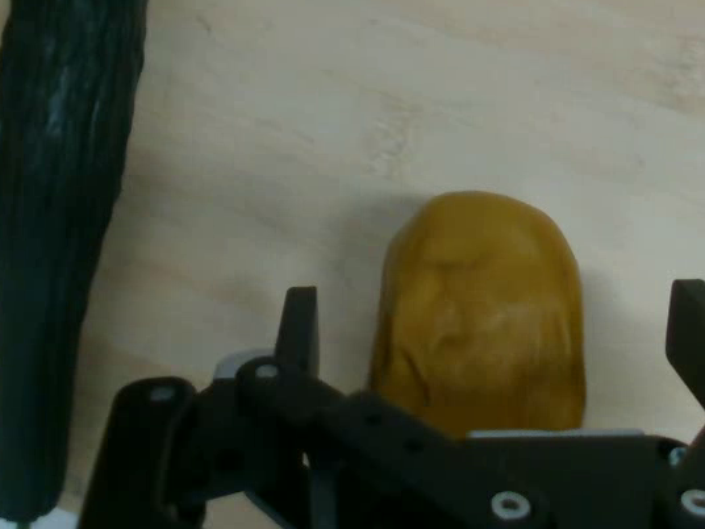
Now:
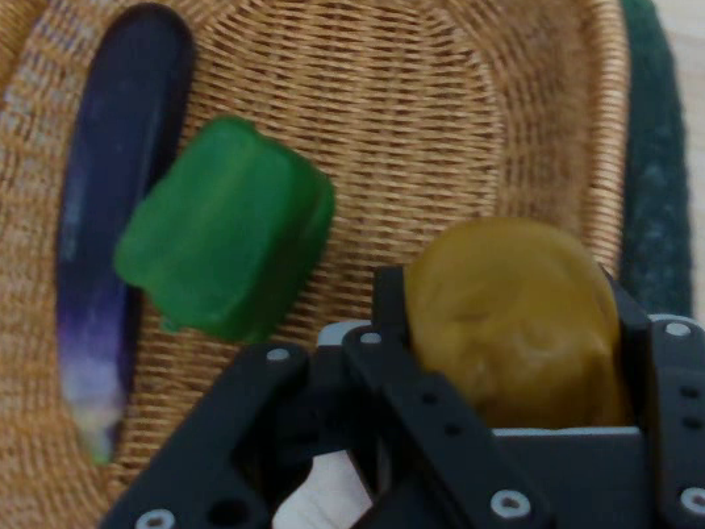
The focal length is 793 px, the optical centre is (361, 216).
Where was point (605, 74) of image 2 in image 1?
out of view
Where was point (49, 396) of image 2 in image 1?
out of view
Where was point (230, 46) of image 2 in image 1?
out of view
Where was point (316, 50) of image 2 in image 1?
out of view
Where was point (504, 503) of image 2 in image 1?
on the gripper
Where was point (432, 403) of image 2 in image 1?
on the gripper
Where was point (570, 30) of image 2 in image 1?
out of view
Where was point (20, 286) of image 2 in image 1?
out of view
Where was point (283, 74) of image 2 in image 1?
out of view
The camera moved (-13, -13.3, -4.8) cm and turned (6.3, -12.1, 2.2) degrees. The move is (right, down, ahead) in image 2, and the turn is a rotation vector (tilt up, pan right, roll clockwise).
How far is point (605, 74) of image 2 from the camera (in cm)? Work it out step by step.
In image 1: out of view, so can't triangulate
Estimated depth ≈ 26.4 cm
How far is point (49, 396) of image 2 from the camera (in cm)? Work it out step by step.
In image 1: out of view, so can't triangulate
Estimated depth ≈ 31.5 cm
